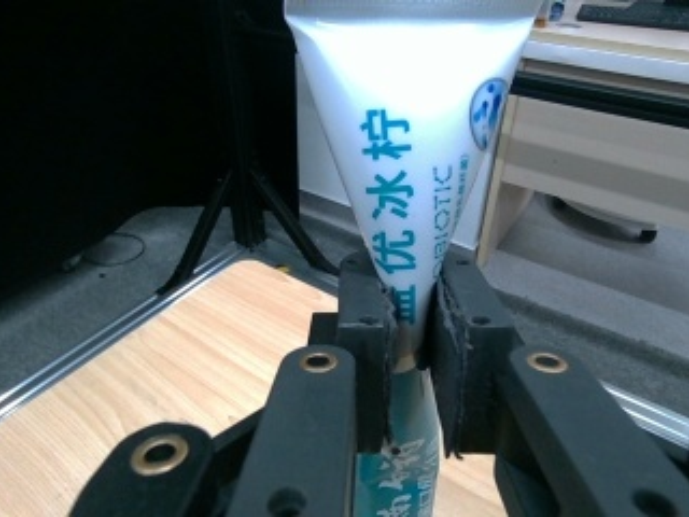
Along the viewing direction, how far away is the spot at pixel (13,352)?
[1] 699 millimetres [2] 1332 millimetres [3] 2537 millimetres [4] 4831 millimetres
2
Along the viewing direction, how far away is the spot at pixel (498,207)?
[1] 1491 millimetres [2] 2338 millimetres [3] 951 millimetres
1
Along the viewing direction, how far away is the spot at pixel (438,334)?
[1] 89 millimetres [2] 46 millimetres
1
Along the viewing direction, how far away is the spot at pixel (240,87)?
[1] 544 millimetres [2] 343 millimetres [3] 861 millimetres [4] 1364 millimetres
4
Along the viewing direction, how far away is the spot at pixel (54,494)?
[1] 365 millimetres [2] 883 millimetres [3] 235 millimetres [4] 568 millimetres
1
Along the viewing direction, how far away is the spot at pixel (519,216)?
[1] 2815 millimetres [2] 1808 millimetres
2
